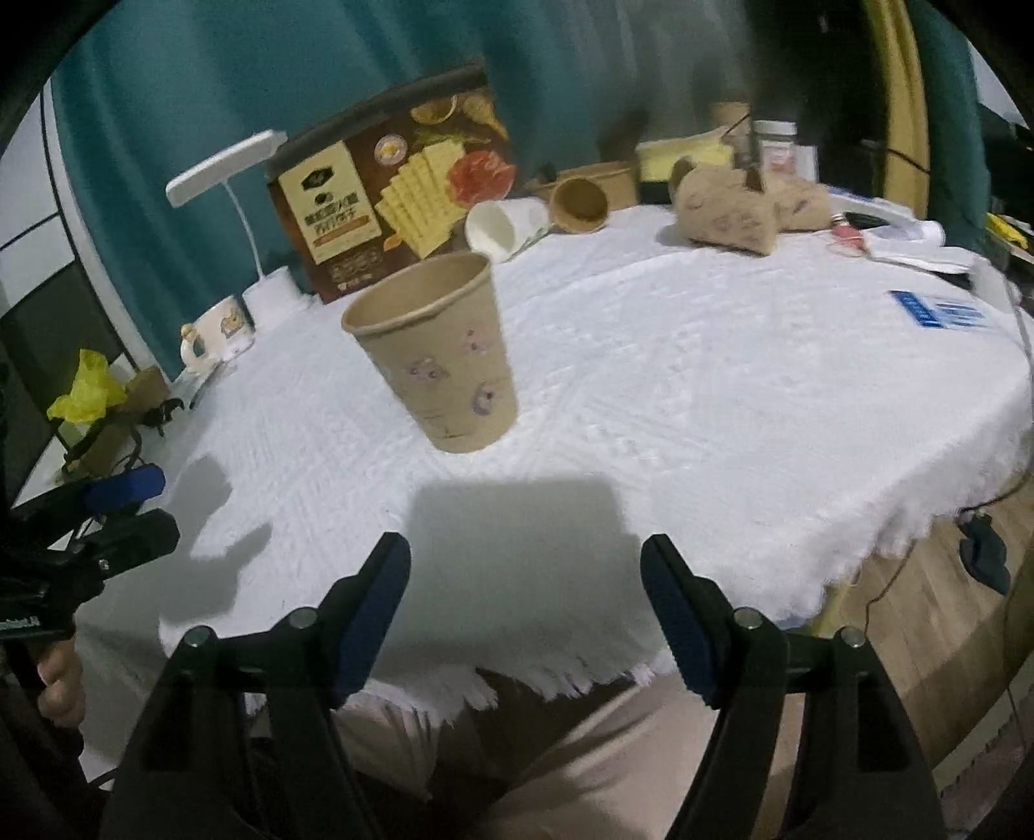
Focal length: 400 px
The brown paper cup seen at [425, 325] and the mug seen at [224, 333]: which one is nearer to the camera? It's the brown paper cup.
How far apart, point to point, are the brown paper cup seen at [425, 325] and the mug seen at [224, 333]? The distance is about 56.9 cm.
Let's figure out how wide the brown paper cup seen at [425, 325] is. Something like 5.8 cm.
